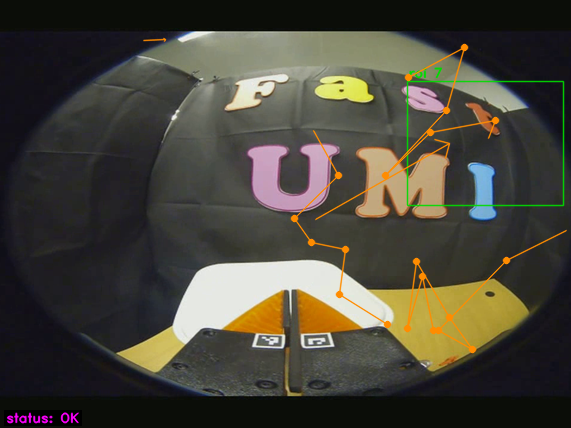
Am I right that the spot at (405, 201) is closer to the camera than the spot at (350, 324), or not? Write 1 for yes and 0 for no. 0
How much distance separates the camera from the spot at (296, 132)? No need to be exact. 24 inches
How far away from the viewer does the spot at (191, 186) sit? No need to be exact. 27 inches
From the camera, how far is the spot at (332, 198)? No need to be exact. 24 inches
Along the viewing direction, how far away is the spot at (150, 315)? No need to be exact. 23 inches
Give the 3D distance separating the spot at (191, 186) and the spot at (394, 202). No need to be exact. 30 inches
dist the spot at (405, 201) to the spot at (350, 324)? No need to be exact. 22 inches
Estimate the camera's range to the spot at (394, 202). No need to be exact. 21 inches
